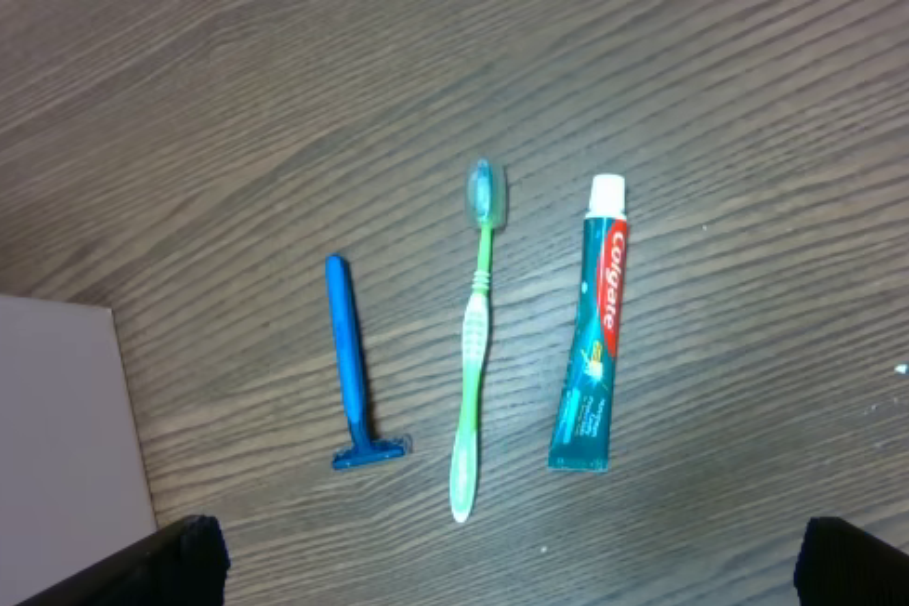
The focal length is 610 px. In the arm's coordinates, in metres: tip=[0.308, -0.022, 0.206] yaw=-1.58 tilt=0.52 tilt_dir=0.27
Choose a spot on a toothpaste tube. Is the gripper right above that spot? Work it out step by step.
Toothpaste tube: at (579, 443)
Where the gripper would land: (567, 432)
Gap right in the image ≈ 0.005 m
Gap up in the image ≈ -0.005 m
Image right, in the arm's axes = (cos(yaw), sin(yaw)) = (cos(-1.58), sin(-1.58)) = (-0.009, -1.000)
Image up, in the arm's axes = (-sin(yaw), cos(yaw)) = (1.000, -0.009)
Move = gap right · image right + gap up · image up = 0.005 · (-0.009, -1.000) + (-0.005) · (1.000, -0.009) = (-0.005, -0.005) m
New position = tip + move = (0.308, -0.022) + (-0.005, -0.005) = (0.303, -0.027) m
Length of the move = √((-0.005)² + (-0.005)²) = 0.007 m
Lined up (within 0.02 m)? 0.007 < 0.02, so yes
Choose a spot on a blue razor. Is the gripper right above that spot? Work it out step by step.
Blue razor: at (368, 452)
Where the gripper would land: (567, 432)
Gap right in the image ≈ -0.105 m
Gap up in the image ≈ -0.014 m
Image right, in the arm's axes = (cos(yaw), sin(yaw)) = (cos(-1.58), sin(-1.58)) = (-0.009, -1.000)
Image up, in the arm's axes = (-sin(yaw), cos(yaw)) = (1.000, -0.009)
Move = gap right · image right + gap up · image up = -0.105 · (-0.009, -1.000) + (-0.014) · (1.000, -0.009) = (-0.013, 0.105) m
New position = tip + move = (0.308, -0.022) + (-0.013, 0.105) = (0.295, 0.083) m
Length of the move = √((-0.013)² + 0.105²) = 0.106 m
Lined up (within 0.02 m)? 0.106 ≥ 0.02, so no
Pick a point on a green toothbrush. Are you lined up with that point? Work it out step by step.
Green toothbrush: at (484, 179)
Where the gripper would land: (567, 432)
Gap right in the image ≈ -0.043 m
Gap up in the image ≈ 0.128 m
Image right, in the arm's axes = (cos(yaw), sin(yaw)) = (cos(-1.58), sin(-1.58)) = (-0.009, -1.000)
Image up, in the arm's axes = (-sin(yaw), cos(yaw)) = (1.000, -0.009)
Move = gap right · image right + gap up · image up = -0.043 · (-0.009, -1.000) + 0.128 · (1.000, -0.009) = (0.128, 0.042) m
New position = tip + move = (0.308, -0.022) + (0.128, 0.042) = (0.436, 0.020) m
Length of the move = √(0.128² + 0.042²) = 0.135 m
Lined up (within 0.02 m)? 0.135 ≥ 0.02, so no
